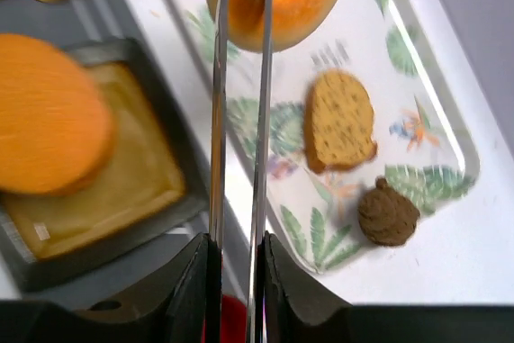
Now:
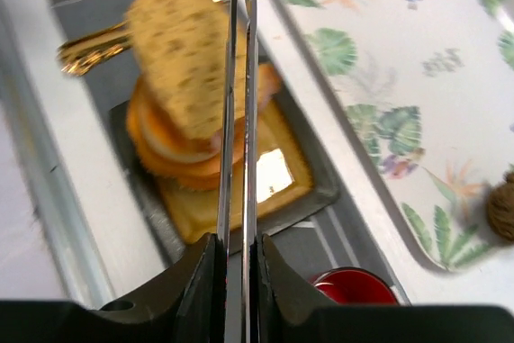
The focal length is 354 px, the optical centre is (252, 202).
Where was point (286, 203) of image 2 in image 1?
[158, 209]
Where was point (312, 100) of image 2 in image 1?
[192, 91]
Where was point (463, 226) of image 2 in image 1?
[337, 227]
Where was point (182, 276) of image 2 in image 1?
on the gripper
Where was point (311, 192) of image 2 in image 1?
[183, 197]
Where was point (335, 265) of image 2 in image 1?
hidden
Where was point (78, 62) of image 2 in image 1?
out of view
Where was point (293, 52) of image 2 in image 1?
[171, 33]
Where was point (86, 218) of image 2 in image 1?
out of view
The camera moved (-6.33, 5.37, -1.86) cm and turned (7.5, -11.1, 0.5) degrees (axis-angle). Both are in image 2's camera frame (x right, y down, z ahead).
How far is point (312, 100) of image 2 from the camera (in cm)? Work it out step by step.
Same point in image 1: (192, 91)
Lens distortion: small
Corrected for the turn = (192, 91) rotated by (-7.5, 11.1, -0.5) degrees = (261, 142)
Disparity in x = 261 − 312 = -51 px
Pixels from centre = 261 − 252 = 9 px
Depth = (focal length × move right − pixels from centre × move ahead) / disparity = (354 × (-6.33) − 9 × (-1.86)) / (-51) = (-2240.82 − (-16.74)) / (-51) = -2224.08 / (-51) = 43.6 cm
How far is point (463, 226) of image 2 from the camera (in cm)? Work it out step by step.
Same point in image 1: (337, 227)
Lens distortion: small
Corrected for the turn = (337, 227) rotated by (-7.5, 11.1, -0.5) degrees = (417, 277)
Disparity in y = 277 − 226 = 51 px
Pixels from centre = 277 − 202 = 75 px
Depth = (focal length × move down − pixels from centre × move ahead) / disparity = (354 × 5.37 − 75 × (-1.86)) / 51 = (1900.98 − (-139.5)) / 51 = 2040.48 / 51 = 40.0 cm
